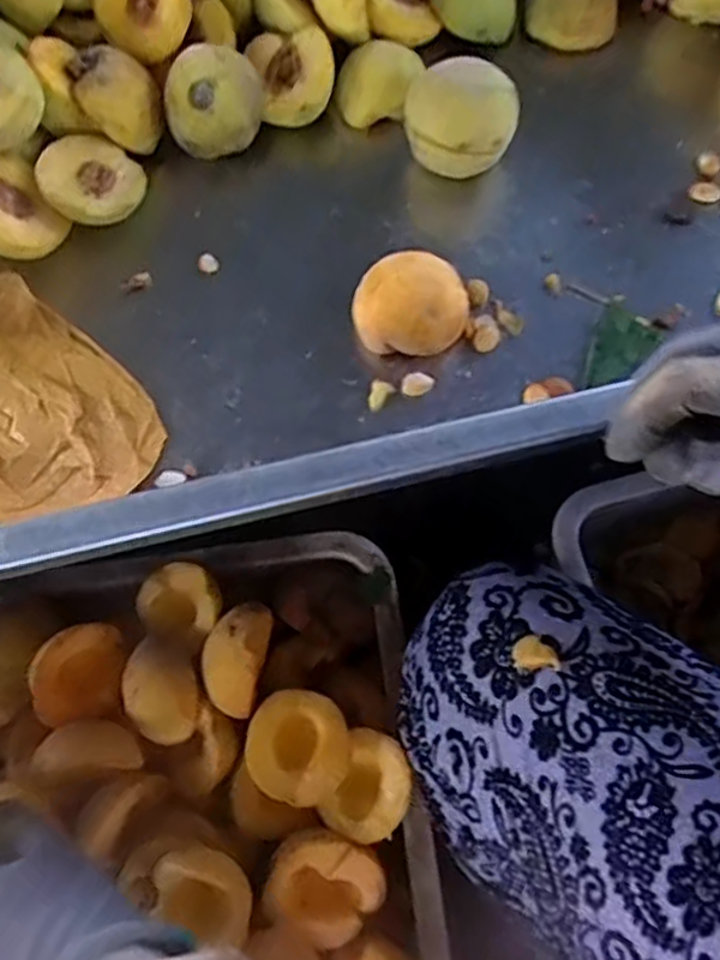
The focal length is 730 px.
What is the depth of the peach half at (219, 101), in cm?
46.8
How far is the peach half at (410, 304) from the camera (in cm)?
41.5
